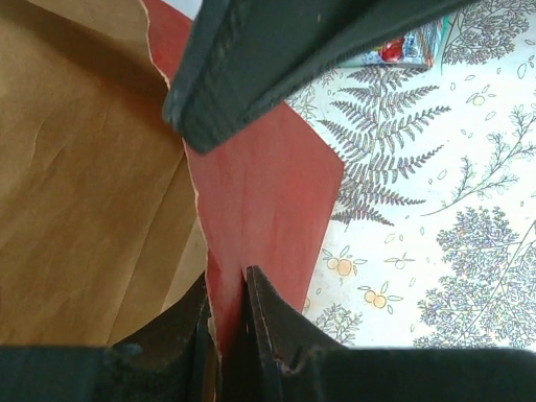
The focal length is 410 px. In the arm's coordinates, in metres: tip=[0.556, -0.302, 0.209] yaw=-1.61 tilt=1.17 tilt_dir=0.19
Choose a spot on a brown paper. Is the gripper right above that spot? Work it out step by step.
Brown paper: pixel (67, 234)
Spot straight below the gripper: (305, 287)
Offset right in the picture ≈ -0.147 m
Offset up in the picture ≈ 0.036 m
Picture right, in the arm's axes = (cos(yaw), sin(yaw)) = (cos(-1.61), sin(-1.61)) = (-0.039, -0.999)
Picture up, in the arm's axes = (-sin(yaw), cos(yaw)) = (0.999, -0.039)
Move = offset right × picture right + offset up × picture up = -0.147 × (-0.039, -0.999) + 0.036 × (0.999, -0.039) = (0.042, 0.145) m
New position = tip + move = (0.556, -0.302) + (0.042, 0.145) = (0.598, -0.157) m
Length of the move = √(0.042² + 0.145²) = 0.151 m
Lined up (within 0.02 m)? 0.151 ≥ 0.02, so no
